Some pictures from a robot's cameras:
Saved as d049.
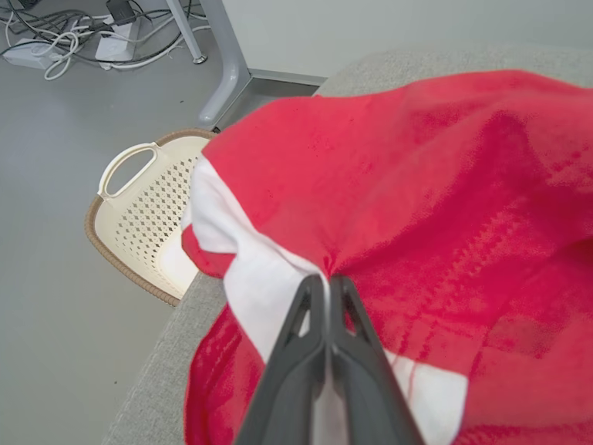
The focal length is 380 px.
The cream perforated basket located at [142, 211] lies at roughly sixty-four centimetres from the camera.
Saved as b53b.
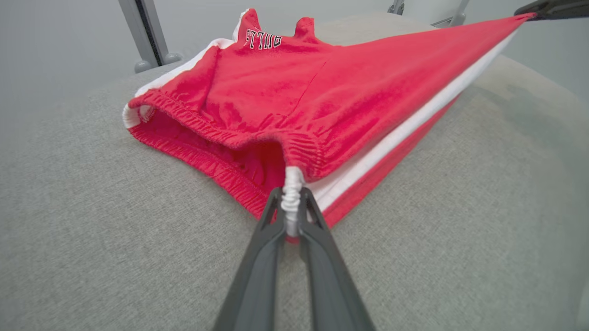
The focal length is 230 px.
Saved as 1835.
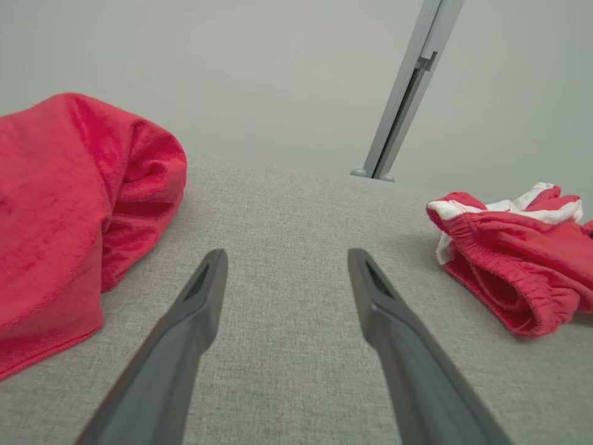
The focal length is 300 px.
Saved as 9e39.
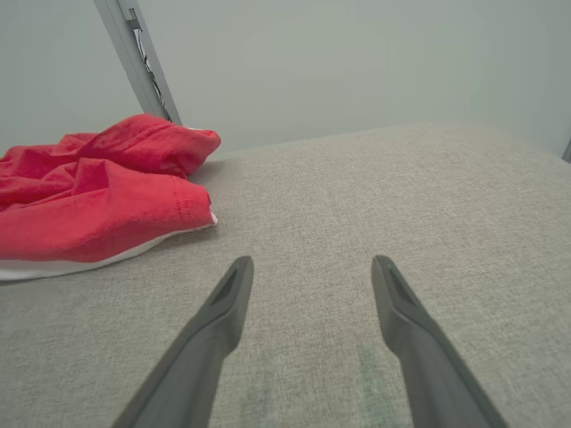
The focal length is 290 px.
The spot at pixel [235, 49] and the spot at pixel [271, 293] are fifty-four centimetres apart.
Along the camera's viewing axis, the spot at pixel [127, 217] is nineteen centimetres out.
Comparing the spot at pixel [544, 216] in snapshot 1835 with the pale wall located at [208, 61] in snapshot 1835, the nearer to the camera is the spot at pixel [544, 216] in snapshot 1835.
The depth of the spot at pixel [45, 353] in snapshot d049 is sixty-seven centimetres.
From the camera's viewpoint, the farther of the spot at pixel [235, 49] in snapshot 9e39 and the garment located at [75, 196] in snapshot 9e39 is the spot at pixel [235, 49] in snapshot 9e39.
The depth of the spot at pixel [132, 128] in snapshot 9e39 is twenty-five centimetres.
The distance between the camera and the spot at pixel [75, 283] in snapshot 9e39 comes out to nineteen centimetres.
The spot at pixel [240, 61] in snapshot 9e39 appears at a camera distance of fifty-eight centimetres.
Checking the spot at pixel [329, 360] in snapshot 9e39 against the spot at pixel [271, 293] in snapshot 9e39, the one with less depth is the spot at pixel [329, 360] in snapshot 9e39.
